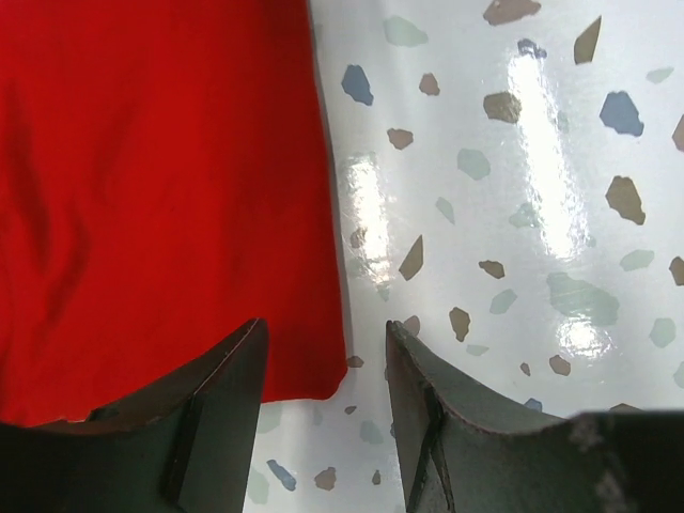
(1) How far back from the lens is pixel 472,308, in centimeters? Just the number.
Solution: 16.4
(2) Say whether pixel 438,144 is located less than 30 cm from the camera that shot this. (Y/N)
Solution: Y.
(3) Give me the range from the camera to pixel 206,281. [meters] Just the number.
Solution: 0.180
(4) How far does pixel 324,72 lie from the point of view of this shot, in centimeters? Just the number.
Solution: 18.1
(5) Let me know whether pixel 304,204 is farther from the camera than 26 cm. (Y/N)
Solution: N.
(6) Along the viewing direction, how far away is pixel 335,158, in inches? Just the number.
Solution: 7.0
